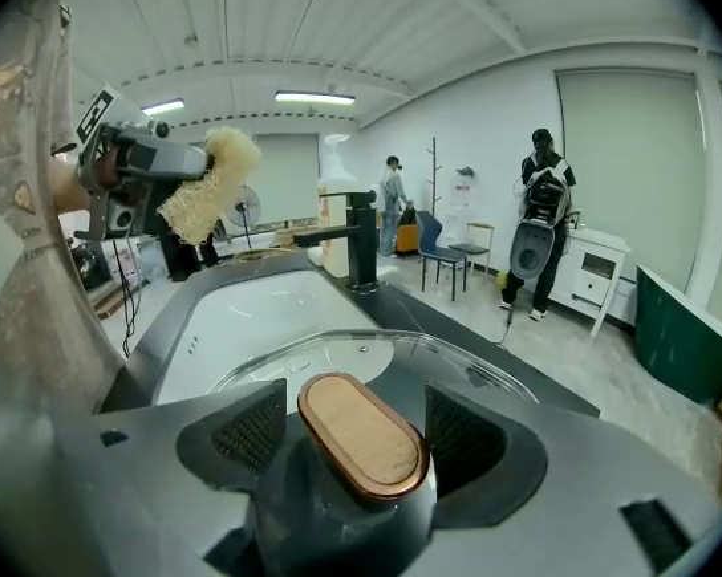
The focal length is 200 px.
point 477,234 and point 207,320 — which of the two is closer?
point 207,320

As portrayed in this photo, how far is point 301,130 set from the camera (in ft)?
11.847

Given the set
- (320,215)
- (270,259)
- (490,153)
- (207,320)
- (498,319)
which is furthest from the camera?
(490,153)

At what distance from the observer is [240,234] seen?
13.133 feet

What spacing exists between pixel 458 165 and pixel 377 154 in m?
2.085

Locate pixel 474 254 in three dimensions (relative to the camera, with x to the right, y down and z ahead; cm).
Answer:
(117.1, -35.2, 191.0)

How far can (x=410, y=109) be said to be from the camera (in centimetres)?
272.5

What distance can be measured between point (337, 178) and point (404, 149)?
3697 millimetres

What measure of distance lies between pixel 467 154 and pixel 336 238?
2967mm

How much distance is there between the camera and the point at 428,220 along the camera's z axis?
1.939 meters

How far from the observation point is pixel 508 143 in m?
1.742

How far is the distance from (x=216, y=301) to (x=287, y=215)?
4461mm

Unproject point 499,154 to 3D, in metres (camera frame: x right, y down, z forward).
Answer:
(1.683, -1.603, 1.881)

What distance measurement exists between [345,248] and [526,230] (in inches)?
65.08

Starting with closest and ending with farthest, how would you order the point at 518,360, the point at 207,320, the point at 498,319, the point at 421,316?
the point at 518,360
the point at 421,316
the point at 207,320
the point at 498,319

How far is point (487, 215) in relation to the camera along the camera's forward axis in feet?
7.413

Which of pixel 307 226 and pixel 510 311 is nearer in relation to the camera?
pixel 510 311

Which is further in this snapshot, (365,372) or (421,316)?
(421,316)

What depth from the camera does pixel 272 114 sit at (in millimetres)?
3129

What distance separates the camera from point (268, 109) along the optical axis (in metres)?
2.887

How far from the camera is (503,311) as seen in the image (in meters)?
1.625

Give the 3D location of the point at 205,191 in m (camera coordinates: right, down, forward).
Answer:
(-0.119, -0.074, 0.120)

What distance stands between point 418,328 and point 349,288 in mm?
171
